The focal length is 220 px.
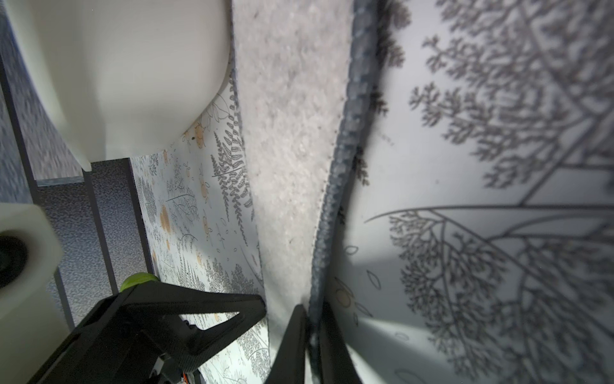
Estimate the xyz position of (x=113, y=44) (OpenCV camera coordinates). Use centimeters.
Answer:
(-7.4, -5.2, 8.1)

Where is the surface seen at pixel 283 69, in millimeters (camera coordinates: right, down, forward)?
(-10, -44, 81)

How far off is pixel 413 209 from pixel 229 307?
0.124 m

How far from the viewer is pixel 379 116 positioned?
0.064 meters

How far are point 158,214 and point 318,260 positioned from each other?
41.7cm

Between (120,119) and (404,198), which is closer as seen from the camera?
(404,198)

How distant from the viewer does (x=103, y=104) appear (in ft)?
0.302

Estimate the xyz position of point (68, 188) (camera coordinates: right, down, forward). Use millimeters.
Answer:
(-611, -14, 542)

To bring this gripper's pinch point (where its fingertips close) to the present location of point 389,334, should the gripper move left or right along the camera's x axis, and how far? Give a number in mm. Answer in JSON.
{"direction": "right", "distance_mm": 27}

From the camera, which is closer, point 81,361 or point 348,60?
point 348,60

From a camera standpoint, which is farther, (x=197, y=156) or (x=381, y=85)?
(x=197, y=156)

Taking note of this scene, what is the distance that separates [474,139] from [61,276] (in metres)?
0.844

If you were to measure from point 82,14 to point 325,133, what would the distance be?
89mm

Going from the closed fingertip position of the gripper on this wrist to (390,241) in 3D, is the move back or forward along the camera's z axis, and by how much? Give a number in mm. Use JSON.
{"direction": "back", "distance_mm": 27}

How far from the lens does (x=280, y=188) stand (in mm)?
98

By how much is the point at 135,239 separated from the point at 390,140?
79.5 cm

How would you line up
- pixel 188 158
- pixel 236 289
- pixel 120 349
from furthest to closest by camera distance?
pixel 188 158
pixel 236 289
pixel 120 349

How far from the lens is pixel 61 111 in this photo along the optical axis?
8.4 cm

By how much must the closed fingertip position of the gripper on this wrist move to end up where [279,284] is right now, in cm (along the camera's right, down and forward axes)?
(-1.6, -0.5, 2.0)

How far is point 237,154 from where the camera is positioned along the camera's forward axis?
0.134 meters

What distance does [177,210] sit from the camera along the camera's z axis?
0.280 meters

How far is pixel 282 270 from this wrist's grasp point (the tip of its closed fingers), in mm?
25

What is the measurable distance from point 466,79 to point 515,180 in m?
0.023

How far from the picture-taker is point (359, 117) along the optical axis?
0.066 meters

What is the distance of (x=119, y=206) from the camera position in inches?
23.87

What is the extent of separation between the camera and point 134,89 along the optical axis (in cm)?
9.5

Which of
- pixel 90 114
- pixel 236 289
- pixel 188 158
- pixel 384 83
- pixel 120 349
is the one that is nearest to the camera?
pixel 384 83
